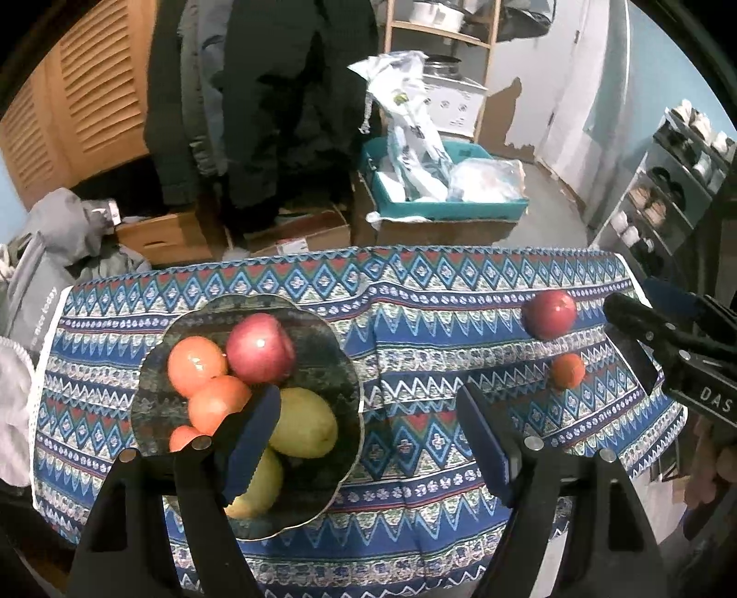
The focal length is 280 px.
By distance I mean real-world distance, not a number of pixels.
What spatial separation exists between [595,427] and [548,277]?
24.5cm

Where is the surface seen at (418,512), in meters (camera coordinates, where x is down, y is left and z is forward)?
(0.168, -0.043, 0.188)

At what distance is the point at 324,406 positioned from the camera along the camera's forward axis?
0.741 ft

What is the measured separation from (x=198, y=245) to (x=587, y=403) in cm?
96.2

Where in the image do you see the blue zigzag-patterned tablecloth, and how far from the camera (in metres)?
(415,350), 0.287 metres

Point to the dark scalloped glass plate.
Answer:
[338,368]

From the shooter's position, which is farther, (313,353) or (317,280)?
(317,280)

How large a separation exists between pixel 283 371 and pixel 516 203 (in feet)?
1.88

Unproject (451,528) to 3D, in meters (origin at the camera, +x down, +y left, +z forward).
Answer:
(0.194, -0.076, 0.187)

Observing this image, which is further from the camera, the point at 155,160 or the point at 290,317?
the point at 155,160

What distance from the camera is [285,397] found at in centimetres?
22.1

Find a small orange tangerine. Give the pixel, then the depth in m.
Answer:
(567, 370), 0.273 m

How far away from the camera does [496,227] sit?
578 millimetres

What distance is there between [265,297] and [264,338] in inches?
2.36

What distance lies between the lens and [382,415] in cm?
25.5

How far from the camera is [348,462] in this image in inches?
8.02

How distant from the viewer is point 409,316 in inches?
12.14

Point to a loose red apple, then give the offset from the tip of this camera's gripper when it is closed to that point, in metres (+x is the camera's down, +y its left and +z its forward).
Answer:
(548, 314), offset (-0.030, -0.231, 0.174)

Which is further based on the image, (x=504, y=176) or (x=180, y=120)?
(x=504, y=176)

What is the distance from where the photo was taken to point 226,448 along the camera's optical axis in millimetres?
69

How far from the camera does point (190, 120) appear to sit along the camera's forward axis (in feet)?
1.19
